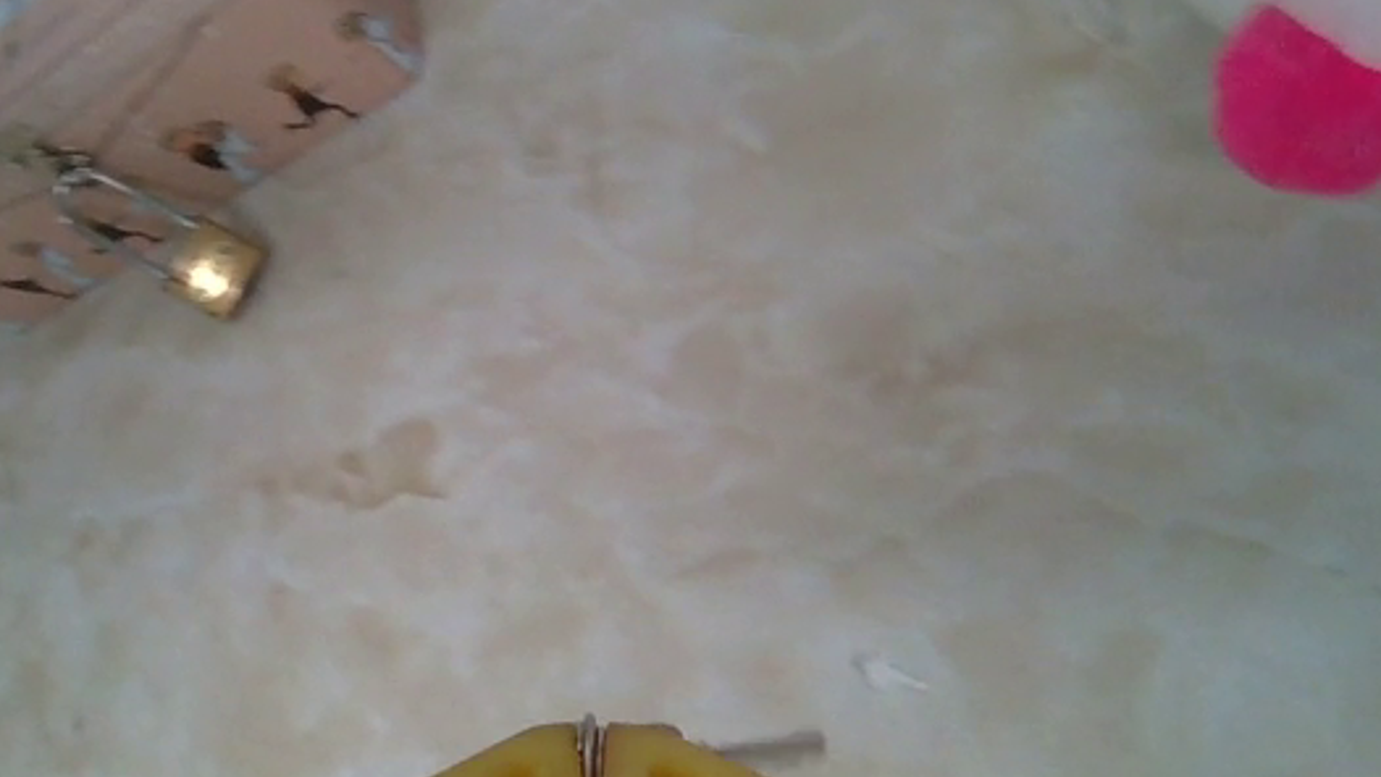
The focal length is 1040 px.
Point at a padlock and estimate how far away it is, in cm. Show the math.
Pixel: (213, 266)
Opposite edges: (53, 182), (250, 288)
Apparent size = √((250 − 53)² + (288 − 182)²) = 224 px
Real size ≈ 7.7 cm
Distance from the camera = focal length × real size ÷ apparent size = 1040 × 7.7 ÷ 224 = 35.8 cm
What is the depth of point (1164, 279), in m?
0.223
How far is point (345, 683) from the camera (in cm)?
30.5
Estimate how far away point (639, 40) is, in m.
0.317
